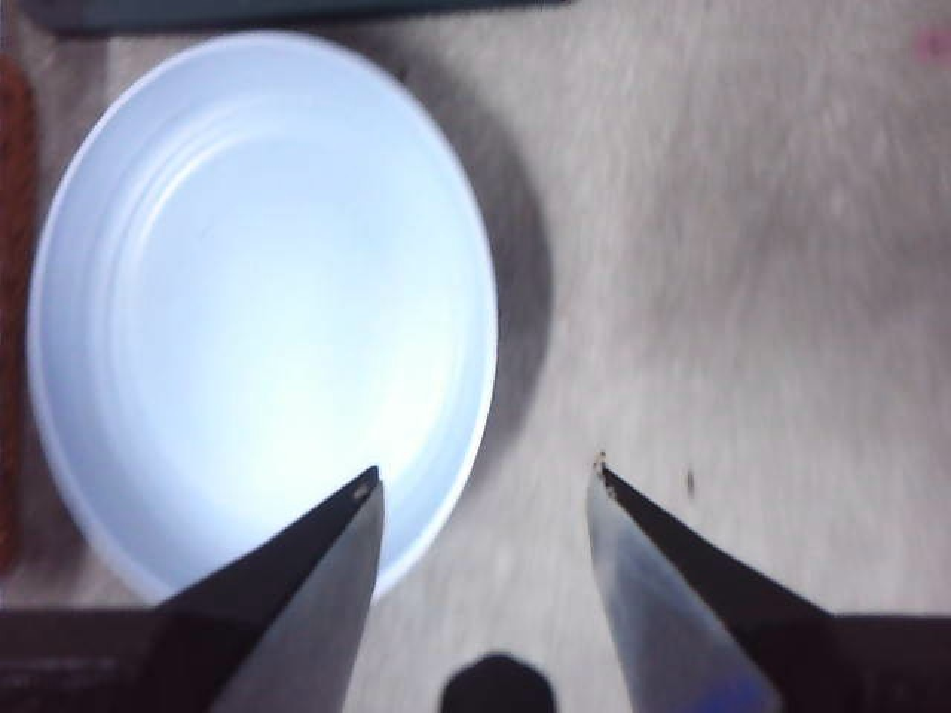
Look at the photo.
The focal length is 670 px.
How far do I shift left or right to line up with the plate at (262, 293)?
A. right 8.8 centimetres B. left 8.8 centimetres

B

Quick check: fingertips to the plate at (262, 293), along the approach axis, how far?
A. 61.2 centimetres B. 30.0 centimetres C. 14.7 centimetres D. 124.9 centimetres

C

